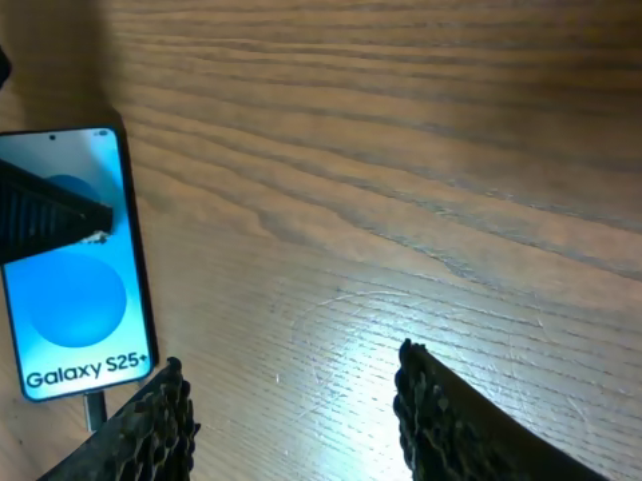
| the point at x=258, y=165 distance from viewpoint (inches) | 8.4 |
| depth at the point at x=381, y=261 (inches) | 7.6 |
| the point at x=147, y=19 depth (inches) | 9.3 |
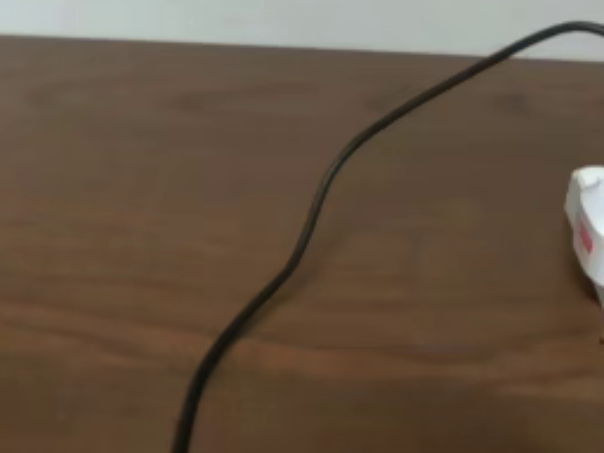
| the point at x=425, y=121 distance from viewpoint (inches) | 20.1 |
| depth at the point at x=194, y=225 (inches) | 16.3 |
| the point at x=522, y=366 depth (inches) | 13.1 |
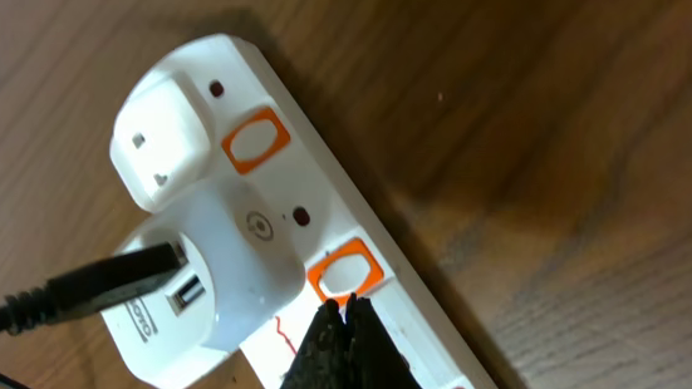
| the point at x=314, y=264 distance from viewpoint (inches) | 5.2 |
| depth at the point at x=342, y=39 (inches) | 5.8 |
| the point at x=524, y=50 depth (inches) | 4.9 |
